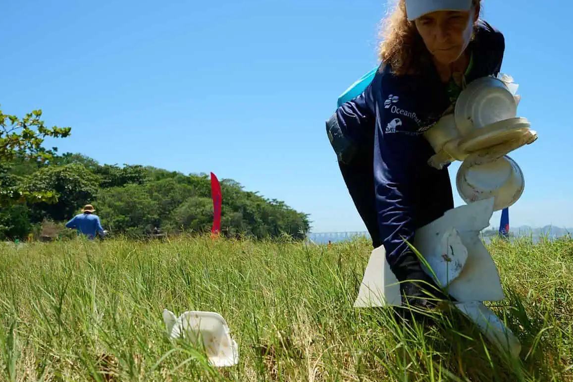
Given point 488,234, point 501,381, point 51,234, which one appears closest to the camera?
point 501,381

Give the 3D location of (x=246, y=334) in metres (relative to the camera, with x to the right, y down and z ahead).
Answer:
(-0.14, 0.51, 1.76)

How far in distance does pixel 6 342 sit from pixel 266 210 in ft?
123

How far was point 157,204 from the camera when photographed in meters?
32.3

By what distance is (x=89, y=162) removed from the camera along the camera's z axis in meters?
41.8

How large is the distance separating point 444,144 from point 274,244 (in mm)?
3201

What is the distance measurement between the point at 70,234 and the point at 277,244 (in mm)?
11440

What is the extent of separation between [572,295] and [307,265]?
1.38m

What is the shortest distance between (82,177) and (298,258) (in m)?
34.9

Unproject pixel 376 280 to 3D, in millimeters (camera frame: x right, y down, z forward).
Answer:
(332, 329, 1783)

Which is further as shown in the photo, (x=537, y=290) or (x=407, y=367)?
(x=537, y=290)

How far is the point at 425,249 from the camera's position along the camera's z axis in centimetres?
165

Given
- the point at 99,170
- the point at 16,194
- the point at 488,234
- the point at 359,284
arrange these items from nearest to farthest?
the point at 359,284 → the point at 488,234 → the point at 16,194 → the point at 99,170

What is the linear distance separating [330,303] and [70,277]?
40.9 inches

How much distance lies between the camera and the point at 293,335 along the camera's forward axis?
1800mm

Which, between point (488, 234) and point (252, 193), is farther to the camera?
point (252, 193)

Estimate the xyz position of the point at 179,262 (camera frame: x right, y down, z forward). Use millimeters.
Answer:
(-693, 469, 3244)

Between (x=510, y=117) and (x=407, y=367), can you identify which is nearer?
(x=407, y=367)

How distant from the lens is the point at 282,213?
37331 millimetres

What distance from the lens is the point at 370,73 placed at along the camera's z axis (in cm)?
233

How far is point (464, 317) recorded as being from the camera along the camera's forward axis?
1603mm

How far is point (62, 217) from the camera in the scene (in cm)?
3390

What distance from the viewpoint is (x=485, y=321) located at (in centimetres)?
143
